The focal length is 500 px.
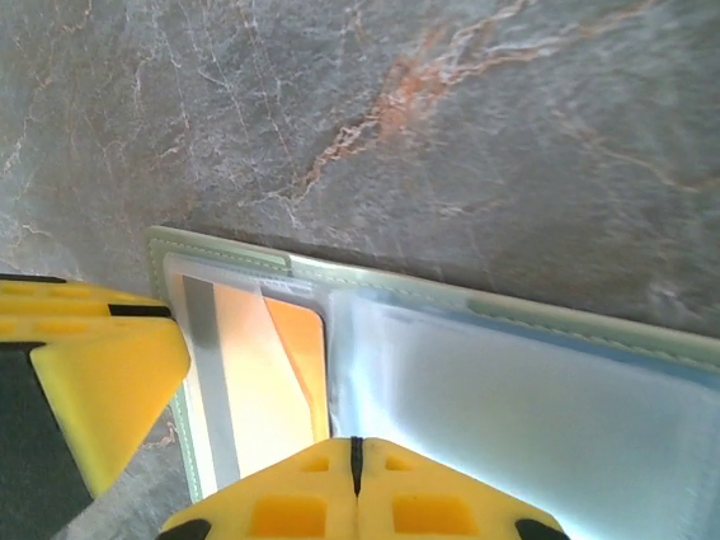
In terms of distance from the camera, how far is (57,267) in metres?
0.196

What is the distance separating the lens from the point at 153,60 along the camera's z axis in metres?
0.123

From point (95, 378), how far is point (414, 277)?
0.069 meters

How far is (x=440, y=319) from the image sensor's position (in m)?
0.095

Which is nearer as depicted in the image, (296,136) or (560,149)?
(560,149)

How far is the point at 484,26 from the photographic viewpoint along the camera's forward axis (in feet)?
0.250

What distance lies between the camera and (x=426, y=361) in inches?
3.87

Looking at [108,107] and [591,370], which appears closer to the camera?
[591,370]

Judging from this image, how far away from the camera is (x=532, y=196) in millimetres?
80

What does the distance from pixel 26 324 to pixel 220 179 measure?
0.174 feet

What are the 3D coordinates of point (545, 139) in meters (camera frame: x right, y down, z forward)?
(0.029, -0.020, 0.076)

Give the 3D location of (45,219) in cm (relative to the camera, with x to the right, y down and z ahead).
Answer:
(-12.0, -1.9, 18.7)

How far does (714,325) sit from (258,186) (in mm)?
92

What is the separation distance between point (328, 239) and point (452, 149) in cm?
3.5

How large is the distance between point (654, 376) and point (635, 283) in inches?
0.57

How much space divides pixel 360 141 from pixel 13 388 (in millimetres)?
79

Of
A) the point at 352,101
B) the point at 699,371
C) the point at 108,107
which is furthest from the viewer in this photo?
the point at 108,107

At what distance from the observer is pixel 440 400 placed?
99 mm

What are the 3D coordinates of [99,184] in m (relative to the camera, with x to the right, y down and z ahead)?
(-0.083, -0.027, 0.157)

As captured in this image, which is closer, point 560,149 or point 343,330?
point 560,149

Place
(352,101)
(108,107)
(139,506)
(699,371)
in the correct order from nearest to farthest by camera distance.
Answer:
(699,371)
(352,101)
(108,107)
(139,506)

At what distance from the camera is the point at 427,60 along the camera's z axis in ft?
0.273

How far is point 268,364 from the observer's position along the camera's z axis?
0.417 ft
